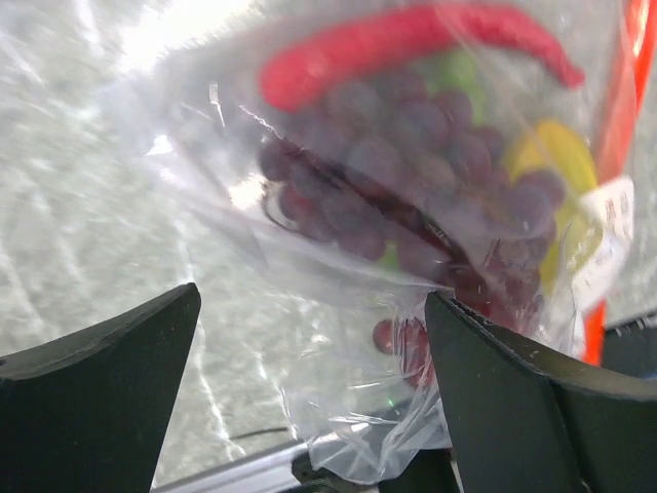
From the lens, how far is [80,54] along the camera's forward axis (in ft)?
0.615

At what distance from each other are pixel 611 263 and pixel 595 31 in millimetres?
115

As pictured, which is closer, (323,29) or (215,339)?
(323,29)

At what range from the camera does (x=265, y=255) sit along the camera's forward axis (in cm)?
24.7

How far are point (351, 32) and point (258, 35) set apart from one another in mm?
45

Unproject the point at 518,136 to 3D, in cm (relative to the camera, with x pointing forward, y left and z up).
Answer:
(20.6, -9.9, 5.8)

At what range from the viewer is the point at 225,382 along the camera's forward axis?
0.302m

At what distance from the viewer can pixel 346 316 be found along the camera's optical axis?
0.276 metres

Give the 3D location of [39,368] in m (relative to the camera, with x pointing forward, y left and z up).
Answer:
(0.072, 0.052, -0.022)

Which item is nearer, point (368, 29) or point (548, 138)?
point (368, 29)

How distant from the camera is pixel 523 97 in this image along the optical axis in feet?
0.679

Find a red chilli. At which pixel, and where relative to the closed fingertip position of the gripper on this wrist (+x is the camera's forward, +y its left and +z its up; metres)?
(411, 41), offset (0.033, -0.044, 0.112)

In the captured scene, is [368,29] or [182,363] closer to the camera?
[182,363]

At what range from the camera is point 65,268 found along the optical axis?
244 mm

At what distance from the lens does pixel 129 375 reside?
100mm

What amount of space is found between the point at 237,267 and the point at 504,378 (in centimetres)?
19.4

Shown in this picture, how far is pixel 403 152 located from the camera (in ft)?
0.612

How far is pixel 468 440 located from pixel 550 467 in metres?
0.039
